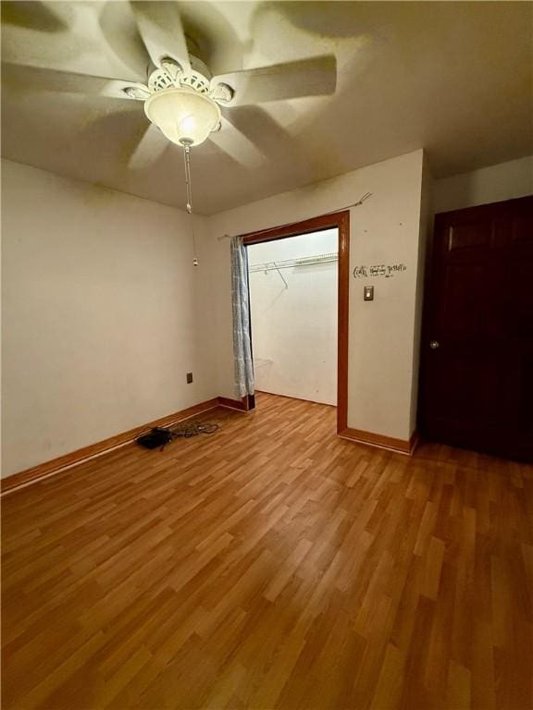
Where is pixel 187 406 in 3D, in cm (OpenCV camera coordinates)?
(-95, 62, 333)

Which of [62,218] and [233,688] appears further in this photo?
[62,218]

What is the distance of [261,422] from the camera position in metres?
3.14

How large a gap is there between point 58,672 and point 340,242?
295 cm

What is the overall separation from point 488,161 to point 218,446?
3.29 m

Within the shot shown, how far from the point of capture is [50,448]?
224 cm

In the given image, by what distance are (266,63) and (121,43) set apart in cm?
59

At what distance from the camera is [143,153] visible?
1.91 metres

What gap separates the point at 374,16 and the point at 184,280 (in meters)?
2.58

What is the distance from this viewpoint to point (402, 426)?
235cm

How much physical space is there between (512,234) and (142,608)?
324cm

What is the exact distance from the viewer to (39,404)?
2168 mm

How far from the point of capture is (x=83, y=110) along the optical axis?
58.0 inches

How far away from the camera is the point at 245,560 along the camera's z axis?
1425 mm

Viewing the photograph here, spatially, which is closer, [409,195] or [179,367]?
[409,195]

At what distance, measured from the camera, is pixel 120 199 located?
256cm

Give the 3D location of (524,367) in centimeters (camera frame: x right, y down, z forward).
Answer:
(199, 10, 214)

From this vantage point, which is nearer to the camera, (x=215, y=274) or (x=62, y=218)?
(x=62, y=218)

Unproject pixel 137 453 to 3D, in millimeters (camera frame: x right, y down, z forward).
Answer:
(-1189, 908, 2551)

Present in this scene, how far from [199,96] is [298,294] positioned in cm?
261

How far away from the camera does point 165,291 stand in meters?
3.00

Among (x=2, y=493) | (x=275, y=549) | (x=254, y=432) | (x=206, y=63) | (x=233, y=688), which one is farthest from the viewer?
(x=254, y=432)

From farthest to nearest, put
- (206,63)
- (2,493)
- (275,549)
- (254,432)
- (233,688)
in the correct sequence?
(254,432) > (2,493) > (275,549) > (206,63) > (233,688)
